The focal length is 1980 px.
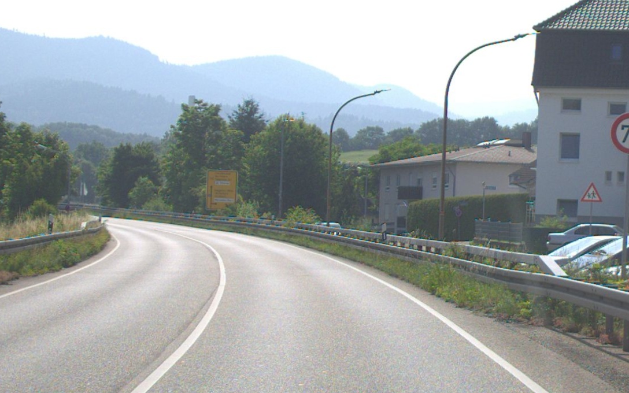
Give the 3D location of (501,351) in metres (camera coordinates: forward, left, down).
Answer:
(21.78, -2.06, 1.70)

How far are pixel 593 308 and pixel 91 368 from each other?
9080mm

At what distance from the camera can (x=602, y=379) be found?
724 inches

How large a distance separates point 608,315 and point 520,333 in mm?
1154

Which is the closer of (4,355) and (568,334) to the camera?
(4,355)

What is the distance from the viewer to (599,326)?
25718mm

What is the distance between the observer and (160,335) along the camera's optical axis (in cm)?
2417

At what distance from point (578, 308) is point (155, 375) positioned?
34.2 ft

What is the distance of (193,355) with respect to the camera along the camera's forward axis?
20.8 meters

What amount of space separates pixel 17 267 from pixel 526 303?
17211mm

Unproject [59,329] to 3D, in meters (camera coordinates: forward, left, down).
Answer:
(25.62, 3.27, 1.71)

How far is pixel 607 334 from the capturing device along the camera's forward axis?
82.0 ft

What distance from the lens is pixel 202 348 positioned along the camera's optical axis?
2189 cm

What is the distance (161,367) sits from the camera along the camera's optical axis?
1909cm

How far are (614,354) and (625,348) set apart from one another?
1.28 metres

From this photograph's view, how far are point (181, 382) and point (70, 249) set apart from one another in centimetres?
3570

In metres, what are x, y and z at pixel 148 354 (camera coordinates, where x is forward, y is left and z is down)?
(20.87, 1.74, 1.65)

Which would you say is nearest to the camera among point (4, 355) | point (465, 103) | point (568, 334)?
point (4, 355)

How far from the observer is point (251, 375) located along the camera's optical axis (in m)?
18.5

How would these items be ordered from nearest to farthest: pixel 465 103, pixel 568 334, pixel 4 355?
pixel 4 355
pixel 568 334
pixel 465 103

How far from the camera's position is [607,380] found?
18202mm
